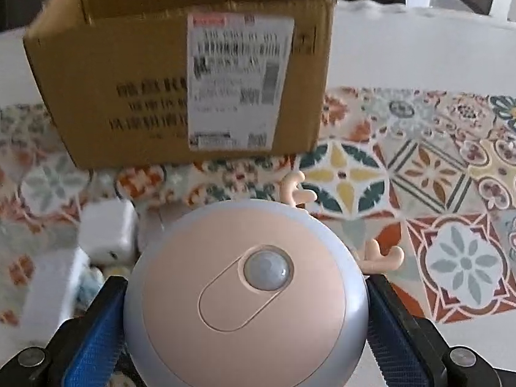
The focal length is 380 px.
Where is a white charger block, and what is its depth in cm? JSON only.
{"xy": [106, 234], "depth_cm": 26.2}
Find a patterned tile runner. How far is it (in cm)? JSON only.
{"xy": [510, 204], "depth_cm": 30.1}
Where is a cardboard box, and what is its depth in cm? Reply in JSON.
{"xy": [106, 46], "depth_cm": 24.0}
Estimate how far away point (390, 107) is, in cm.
39.9
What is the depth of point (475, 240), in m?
0.277
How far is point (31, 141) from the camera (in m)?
0.383
